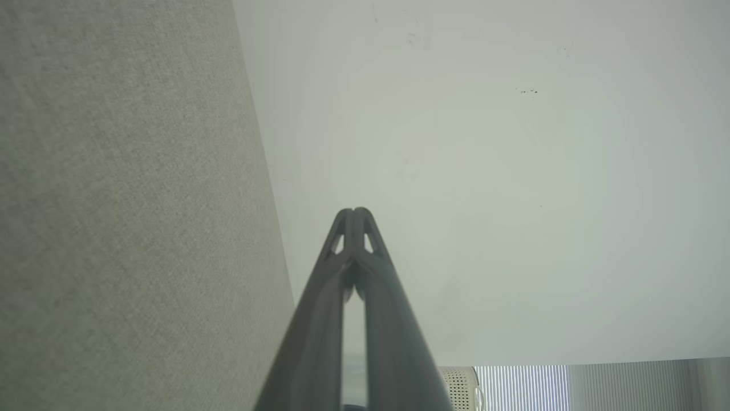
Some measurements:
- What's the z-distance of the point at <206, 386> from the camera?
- 23.3 centimetres.
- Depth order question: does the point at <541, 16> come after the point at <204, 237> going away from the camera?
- Yes.
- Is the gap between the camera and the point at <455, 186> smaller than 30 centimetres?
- No.
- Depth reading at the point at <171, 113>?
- 18.9 centimetres.
